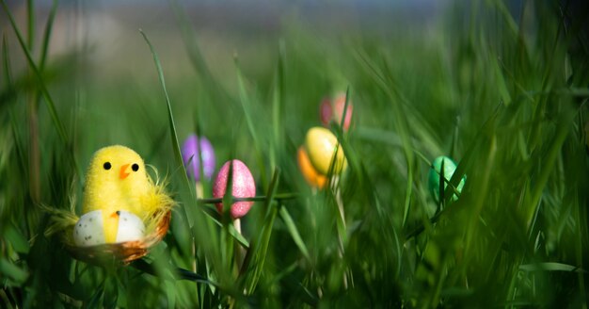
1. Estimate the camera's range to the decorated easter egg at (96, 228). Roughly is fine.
41 centimetres
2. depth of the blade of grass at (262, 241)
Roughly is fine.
46 centimetres
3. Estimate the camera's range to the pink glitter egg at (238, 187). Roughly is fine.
49 centimetres
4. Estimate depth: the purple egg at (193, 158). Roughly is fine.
59 centimetres
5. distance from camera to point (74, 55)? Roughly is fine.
45 centimetres
